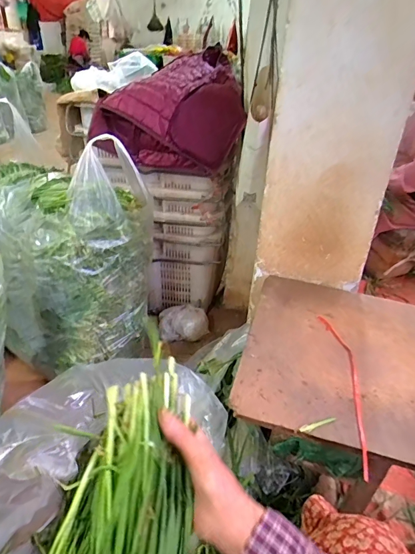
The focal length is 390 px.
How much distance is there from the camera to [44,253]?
36.56 inches

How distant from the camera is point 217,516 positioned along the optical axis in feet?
1.10

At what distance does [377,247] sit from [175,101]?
1.32 m

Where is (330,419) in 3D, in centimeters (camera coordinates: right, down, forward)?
(19.8, 22.9, 62.1)

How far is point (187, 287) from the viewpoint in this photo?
4.732 ft

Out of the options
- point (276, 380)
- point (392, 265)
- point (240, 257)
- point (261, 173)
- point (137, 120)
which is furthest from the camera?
point (392, 265)

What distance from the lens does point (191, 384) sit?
0.79 m

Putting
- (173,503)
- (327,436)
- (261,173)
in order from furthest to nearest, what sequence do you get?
(261,173)
(327,436)
(173,503)

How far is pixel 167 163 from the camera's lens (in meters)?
1.15

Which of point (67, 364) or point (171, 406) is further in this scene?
point (67, 364)

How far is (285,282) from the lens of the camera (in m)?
0.99

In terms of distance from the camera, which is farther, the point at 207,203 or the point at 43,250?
the point at 207,203

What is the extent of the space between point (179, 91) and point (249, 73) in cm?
21.3

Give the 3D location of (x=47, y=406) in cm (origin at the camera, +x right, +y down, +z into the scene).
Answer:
(-35.4, 28.6, 85.3)

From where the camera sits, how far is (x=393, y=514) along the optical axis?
86.7 cm

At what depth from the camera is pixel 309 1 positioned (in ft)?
2.26

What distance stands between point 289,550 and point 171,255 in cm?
110.0

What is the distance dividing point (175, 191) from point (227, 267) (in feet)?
1.42

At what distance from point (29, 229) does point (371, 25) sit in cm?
85.8

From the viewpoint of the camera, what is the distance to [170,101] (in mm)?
1036

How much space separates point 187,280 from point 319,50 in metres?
0.87

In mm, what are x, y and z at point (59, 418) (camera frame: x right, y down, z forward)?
(-325, 310, 843)

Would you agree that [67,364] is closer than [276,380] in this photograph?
No
